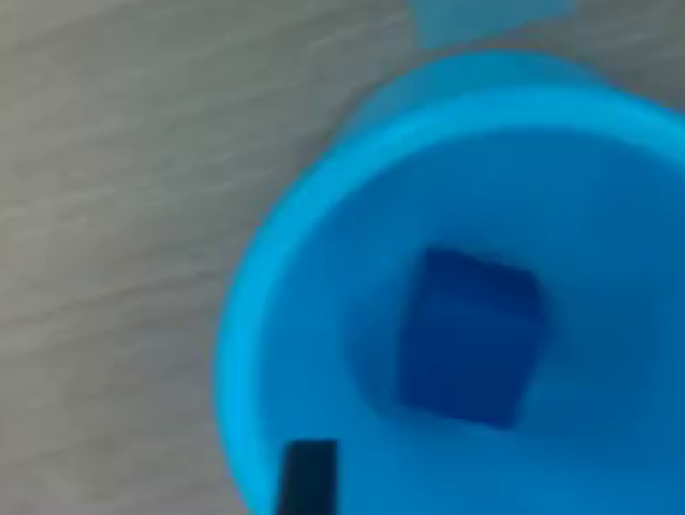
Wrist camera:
Question: What gripper opening do I need for the blue cube? Report lengths in cm. Just the number.
Answer: 2.8

